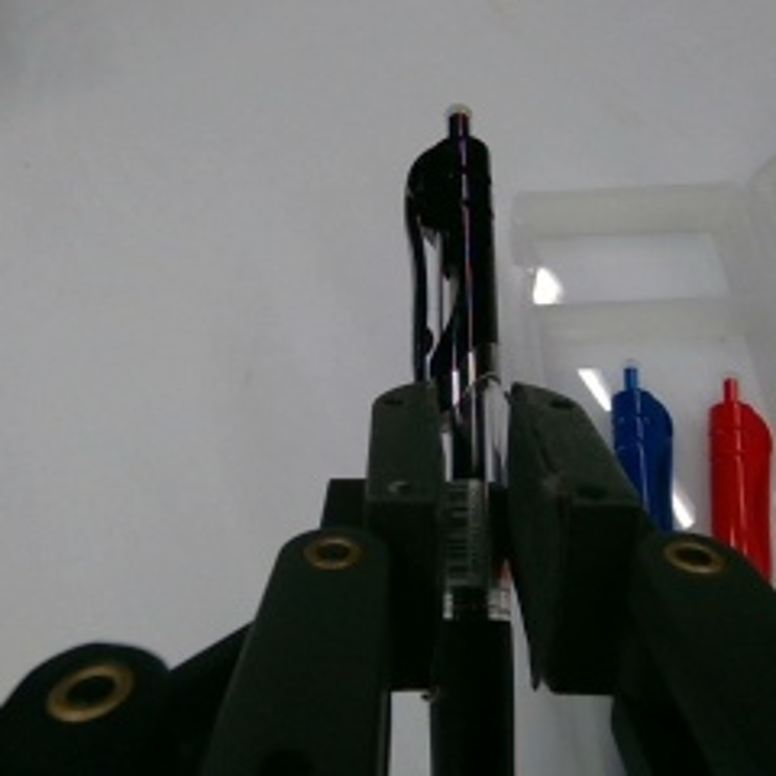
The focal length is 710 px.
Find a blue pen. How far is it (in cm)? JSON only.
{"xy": [641, 438], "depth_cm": 18.8}
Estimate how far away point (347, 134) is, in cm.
26.0
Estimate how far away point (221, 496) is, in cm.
19.6
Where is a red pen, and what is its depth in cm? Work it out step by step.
Position in the image: (738, 460)
Edge pixels: (709, 476), (771, 476)
Size in pixels = 771 − 709 = 62 px
Actual size ≈ 1.6 cm
Distance from the camera = focal length × actual size ÷ size in pixels = 710 × 1.6 ÷ 62 = 18.3 cm
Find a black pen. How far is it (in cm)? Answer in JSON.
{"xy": [454, 292], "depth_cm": 10.1}
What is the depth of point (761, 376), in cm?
20.7
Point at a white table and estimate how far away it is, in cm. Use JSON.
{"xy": [40, 324], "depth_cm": 22.5}
